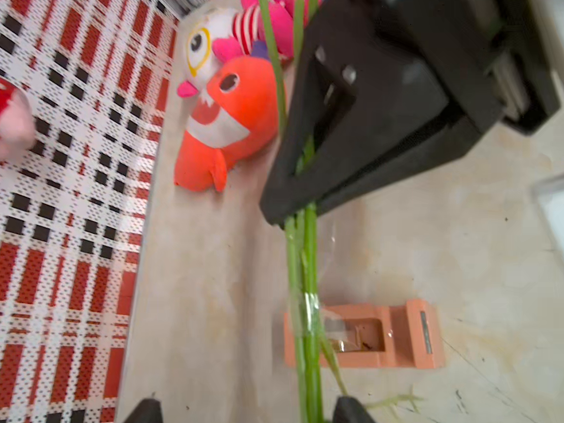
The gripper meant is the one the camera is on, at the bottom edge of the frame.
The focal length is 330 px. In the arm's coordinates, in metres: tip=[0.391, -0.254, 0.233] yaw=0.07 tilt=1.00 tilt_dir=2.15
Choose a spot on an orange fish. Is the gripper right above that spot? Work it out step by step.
Orange fish: pixel (233, 118)
Going straight down, the gripper lands at: (419, 377)
Gap right in the image ≈ -0.124 m
Gap up in the image ≈ 0.239 m
Image right, in the arm's axes = (cos(yaw), sin(yaw)) = (cos(0.07), sin(0.07)) = (0.998, 0.070)
Image up, in the arm's axes = (-sin(yaw), cos(yaw)) = (-0.070, 0.998)
Move = gap right * image right + gap up * image up = -0.124 * (0.998, 0.070) + 0.239 * (-0.070, 0.998) = (-0.140, 0.230) m
Target = tip + move = (0.391, -0.254) + (-0.140, 0.230) = (0.251, -0.024) m
Length of the move = sqrt((-0.140)^2 + 0.230^2) = 0.269 m
Lined up (within 0.02 m)? 0.269 >= 0.02, so no
